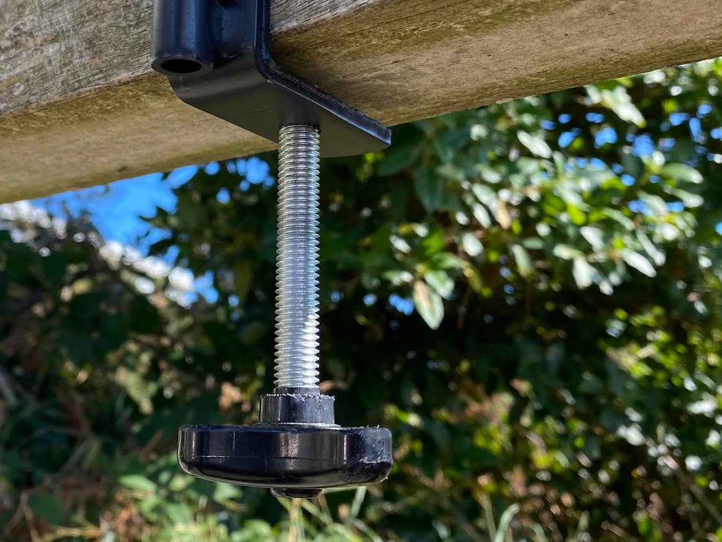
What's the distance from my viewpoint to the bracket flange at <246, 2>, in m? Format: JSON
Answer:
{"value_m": 0.300}
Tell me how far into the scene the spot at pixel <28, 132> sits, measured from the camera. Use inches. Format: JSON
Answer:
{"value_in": 14.2}
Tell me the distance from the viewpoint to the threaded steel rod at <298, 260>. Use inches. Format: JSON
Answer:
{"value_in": 12.3}
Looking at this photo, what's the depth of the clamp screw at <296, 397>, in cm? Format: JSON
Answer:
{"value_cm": 30.2}
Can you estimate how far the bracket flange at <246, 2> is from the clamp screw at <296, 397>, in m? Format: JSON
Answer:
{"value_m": 0.091}
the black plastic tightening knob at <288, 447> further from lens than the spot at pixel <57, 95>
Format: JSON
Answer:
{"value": false}
